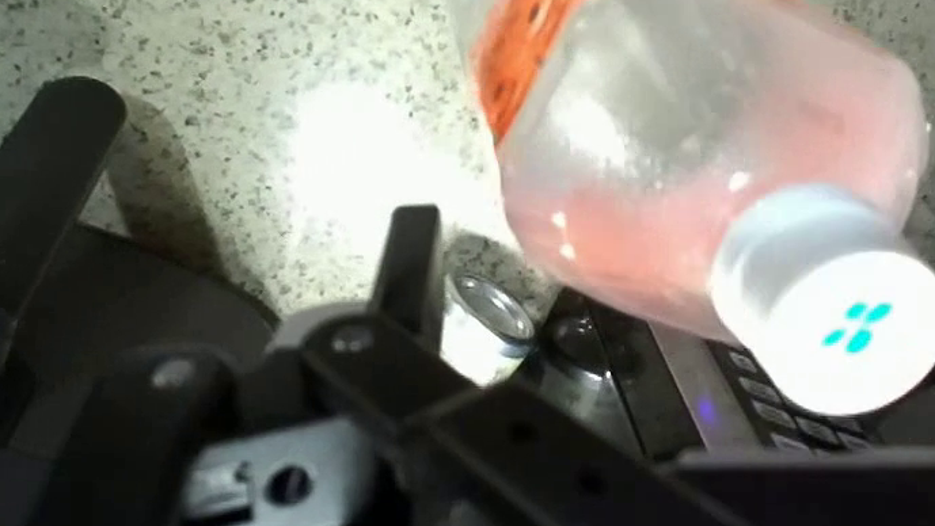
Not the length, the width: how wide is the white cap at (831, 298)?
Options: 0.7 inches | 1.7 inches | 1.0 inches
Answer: 1.7 inches
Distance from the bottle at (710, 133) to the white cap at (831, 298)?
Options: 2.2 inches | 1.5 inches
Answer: 1.5 inches
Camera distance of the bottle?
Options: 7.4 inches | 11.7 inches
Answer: 7.4 inches
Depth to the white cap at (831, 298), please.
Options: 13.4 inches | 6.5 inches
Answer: 6.5 inches
